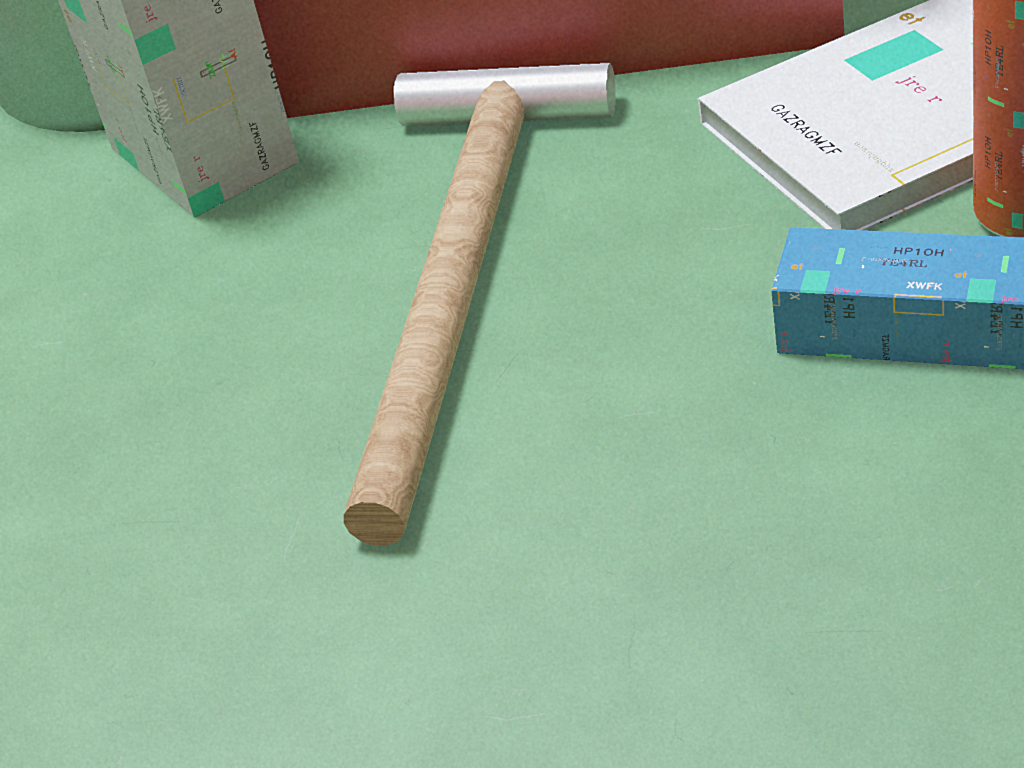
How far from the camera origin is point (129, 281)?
35.99 inches

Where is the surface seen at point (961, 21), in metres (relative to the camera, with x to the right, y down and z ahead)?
(0.224, -0.181, 0.939)

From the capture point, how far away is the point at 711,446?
29.97 inches

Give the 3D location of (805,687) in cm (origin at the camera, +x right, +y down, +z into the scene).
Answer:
(10.3, 10.7, 66.2)

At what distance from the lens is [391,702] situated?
687 millimetres

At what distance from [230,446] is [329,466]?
0.049m

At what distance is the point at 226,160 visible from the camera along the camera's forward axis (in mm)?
941

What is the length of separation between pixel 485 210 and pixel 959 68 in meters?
0.241

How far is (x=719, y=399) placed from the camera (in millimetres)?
782

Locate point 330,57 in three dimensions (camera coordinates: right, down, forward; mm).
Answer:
(-94, -170, 979)

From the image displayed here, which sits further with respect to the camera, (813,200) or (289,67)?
(289,67)

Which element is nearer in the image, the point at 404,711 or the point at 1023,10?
the point at 404,711

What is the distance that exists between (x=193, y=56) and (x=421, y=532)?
0.945 feet

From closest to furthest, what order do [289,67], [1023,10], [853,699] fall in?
1. [853,699]
2. [1023,10]
3. [289,67]

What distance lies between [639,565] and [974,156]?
24.9 centimetres

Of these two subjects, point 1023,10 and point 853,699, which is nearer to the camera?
point 853,699

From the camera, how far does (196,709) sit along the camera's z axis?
0.700 meters

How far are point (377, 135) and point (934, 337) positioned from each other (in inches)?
13.34

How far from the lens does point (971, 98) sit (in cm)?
88.7

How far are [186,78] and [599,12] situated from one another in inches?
8.37

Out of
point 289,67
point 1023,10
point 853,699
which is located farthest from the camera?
point 289,67

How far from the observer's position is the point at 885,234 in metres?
0.789

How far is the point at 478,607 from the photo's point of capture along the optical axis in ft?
2.348
